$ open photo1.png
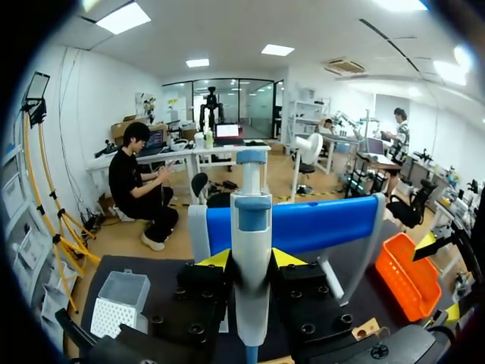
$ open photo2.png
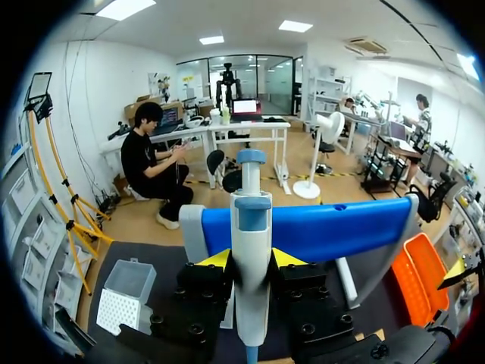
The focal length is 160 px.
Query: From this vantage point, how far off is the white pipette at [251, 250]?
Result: 0.3 feet.
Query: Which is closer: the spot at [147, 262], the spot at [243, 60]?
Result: The spot at [147, 262].
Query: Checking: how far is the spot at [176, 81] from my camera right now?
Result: 13.5 feet.
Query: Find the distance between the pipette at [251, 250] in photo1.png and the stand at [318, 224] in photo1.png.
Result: 0.5 feet.
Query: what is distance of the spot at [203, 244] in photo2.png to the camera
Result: 0.5 feet.
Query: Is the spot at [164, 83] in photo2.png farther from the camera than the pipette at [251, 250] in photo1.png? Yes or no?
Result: Yes.
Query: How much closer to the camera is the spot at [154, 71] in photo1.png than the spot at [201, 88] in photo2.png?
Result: 4.5 feet.
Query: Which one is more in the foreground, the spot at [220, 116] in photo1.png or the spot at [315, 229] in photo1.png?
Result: The spot at [315, 229] in photo1.png.
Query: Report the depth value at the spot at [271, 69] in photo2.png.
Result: 13.9 feet.
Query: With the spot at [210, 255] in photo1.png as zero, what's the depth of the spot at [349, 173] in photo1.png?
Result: 8.1 feet.
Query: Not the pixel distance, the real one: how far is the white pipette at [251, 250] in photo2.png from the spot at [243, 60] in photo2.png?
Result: 19.2 feet.
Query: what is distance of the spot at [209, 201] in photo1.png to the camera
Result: 4.6 feet.
